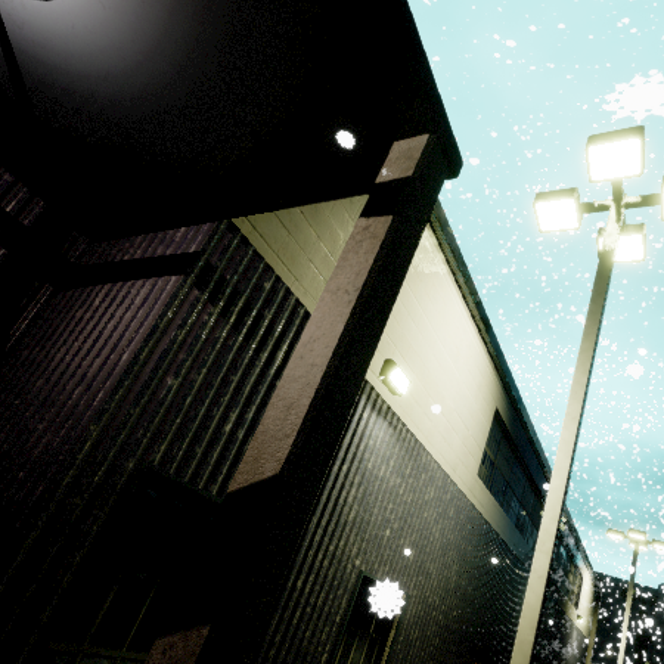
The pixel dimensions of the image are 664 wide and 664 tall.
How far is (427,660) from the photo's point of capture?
7240 mm

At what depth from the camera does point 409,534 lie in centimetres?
659

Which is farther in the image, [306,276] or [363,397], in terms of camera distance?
[363,397]

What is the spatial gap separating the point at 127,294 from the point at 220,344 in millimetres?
856

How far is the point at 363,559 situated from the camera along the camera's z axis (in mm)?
5650

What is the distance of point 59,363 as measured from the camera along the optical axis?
3.82 m

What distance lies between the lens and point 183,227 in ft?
13.5

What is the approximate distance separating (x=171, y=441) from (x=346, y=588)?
10.5ft

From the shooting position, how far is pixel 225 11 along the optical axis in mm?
2391

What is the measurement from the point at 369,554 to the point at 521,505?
25.0ft

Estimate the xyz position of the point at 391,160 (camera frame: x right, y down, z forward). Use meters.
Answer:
(0.31, -0.86, 2.51)

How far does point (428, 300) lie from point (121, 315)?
14.1ft

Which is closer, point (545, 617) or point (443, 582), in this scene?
point (443, 582)

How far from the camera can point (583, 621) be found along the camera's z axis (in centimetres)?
2068

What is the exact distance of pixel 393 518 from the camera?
6.20 m

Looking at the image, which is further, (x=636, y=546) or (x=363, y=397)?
(x=636, y=546)

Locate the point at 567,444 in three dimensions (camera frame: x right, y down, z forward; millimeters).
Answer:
(2920, 1416, 5690)

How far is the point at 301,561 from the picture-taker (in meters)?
4.71

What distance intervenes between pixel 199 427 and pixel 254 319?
105 cm

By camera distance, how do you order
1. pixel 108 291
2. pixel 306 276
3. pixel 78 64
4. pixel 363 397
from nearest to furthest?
1. pixel 78 64
2. pixel 108 291
3. pixel 306 276
4. pixel 363 397

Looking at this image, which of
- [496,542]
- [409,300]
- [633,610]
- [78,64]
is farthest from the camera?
[633,610]

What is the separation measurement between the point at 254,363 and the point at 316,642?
3.31 metres

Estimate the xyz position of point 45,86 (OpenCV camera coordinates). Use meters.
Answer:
(-1.88, -1.59, 3.33)
